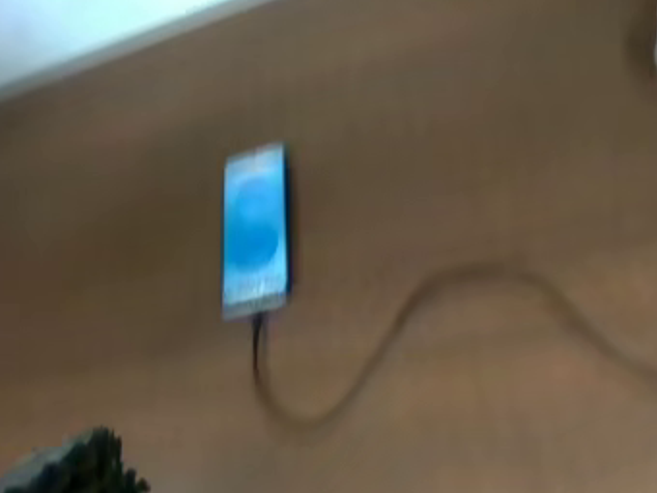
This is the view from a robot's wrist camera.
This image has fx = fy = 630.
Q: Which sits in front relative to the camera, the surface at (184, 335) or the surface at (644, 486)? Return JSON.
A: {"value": "surface at (644, 486)"}
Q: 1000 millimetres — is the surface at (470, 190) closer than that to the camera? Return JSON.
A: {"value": true}
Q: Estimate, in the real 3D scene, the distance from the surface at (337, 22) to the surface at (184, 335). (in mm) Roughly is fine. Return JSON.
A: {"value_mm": 377}
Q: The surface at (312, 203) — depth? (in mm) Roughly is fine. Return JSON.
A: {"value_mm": 637}
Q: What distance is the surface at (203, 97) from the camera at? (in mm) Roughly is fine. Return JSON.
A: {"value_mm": 761}
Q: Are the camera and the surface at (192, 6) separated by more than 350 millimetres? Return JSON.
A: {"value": true}
